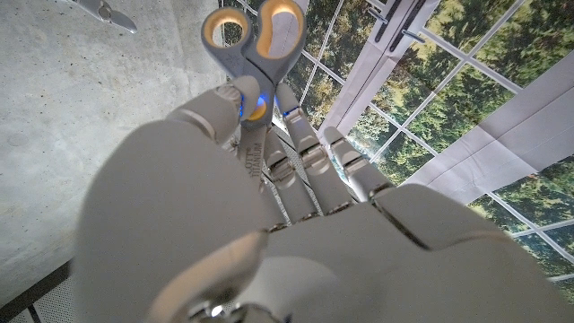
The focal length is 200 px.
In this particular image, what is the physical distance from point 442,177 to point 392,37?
0.387 m

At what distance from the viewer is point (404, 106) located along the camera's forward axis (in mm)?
558

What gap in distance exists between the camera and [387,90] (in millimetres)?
569

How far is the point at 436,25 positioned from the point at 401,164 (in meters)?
0.344

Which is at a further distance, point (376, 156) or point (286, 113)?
point (376, 156)

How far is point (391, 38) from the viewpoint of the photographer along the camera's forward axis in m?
0.509

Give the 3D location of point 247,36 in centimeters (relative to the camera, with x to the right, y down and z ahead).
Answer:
(-2.6, -8.7, 14.6)

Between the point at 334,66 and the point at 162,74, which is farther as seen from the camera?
the point at 162,74

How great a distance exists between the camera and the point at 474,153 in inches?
19.90

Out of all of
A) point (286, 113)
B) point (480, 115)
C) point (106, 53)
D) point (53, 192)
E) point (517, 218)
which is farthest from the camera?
point (53, 192)

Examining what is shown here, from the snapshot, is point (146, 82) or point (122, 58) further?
point (146, 82)

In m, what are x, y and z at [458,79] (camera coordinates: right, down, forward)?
(0.407, -0.184, 0.461)

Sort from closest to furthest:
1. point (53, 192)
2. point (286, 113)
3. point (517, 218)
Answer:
point (286, 113) < point (517, 218) < point (53, 192)

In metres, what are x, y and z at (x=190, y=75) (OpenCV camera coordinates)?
(-0.486, -0.437, 1.053)

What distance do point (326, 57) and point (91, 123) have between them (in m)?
0.960

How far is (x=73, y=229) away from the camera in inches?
40.81

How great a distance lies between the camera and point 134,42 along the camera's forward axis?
780 mm

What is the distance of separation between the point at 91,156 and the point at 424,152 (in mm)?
1307

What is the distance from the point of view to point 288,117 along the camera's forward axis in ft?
0.463

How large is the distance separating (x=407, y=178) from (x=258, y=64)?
0.662 metres

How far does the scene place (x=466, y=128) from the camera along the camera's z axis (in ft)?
1.614

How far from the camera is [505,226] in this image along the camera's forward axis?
546 mm

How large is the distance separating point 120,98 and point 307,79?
0.792m
